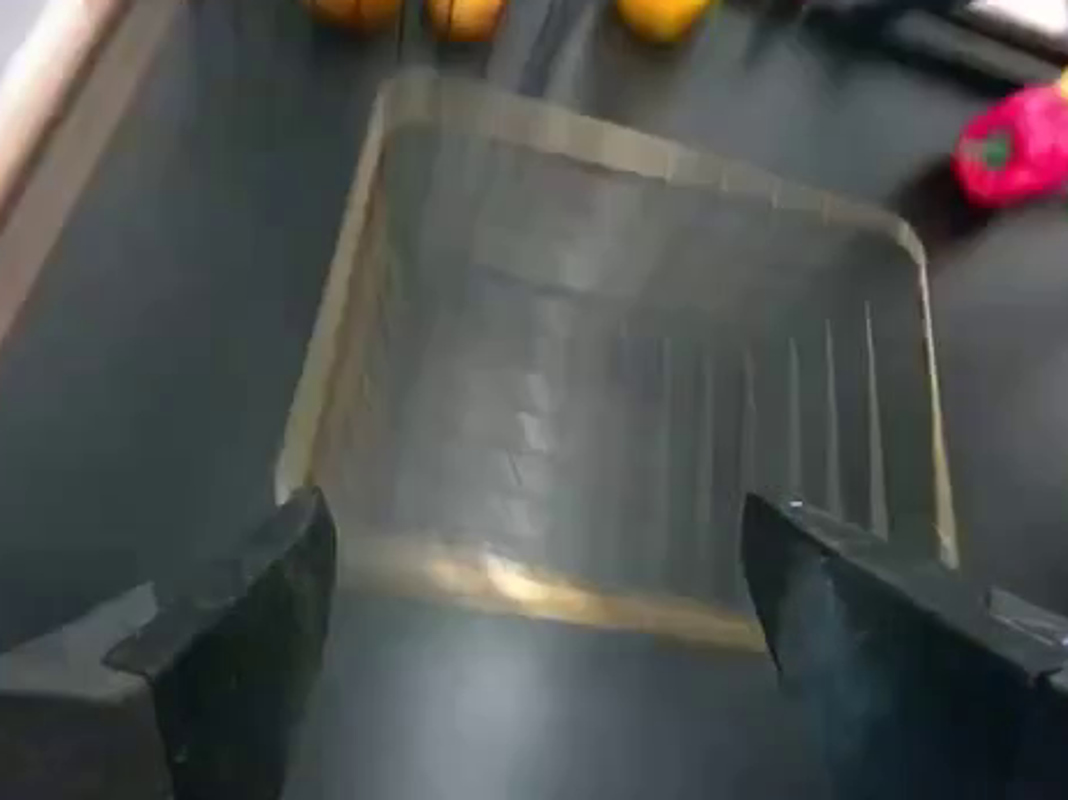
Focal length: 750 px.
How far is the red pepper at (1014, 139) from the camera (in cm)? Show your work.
True size: about 7.7 cm
Edges: (993, 106), (1050, 193)
Size in pixels = sqrt((1050 - 993)^2 + (193 - 106)^2) = 104 px
Distance = focal length * true size / size in pixels = 750 * 7.7 / 104 = 55.5 cm
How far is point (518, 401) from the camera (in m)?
0.436
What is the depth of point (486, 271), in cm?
46.2
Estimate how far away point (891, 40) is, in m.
0.618
